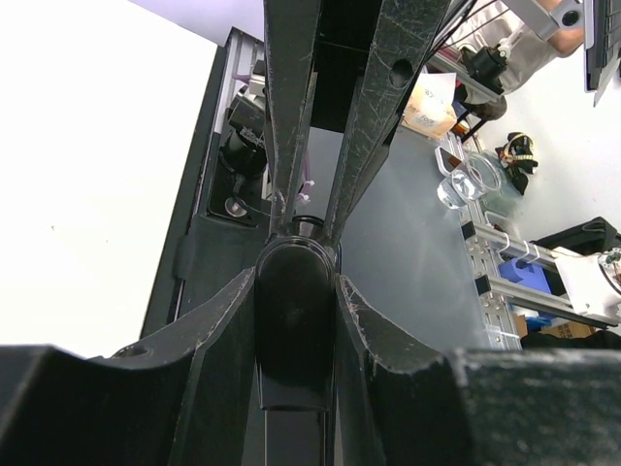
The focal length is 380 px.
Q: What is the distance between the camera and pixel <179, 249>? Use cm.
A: about 44.2 centimeters
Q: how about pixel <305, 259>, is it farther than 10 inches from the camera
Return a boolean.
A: false
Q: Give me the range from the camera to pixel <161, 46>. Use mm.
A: about 584 millimeters
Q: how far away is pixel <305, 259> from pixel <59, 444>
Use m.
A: about 0.097 meters
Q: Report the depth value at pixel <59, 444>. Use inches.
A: about 1.1 inches
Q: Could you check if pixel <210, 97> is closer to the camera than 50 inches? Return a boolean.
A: true
